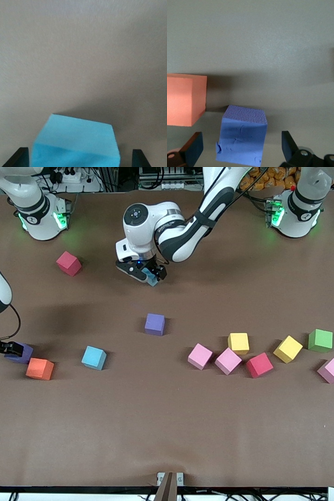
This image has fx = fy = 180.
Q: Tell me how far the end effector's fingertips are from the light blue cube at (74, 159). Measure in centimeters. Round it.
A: About 5 centimeters
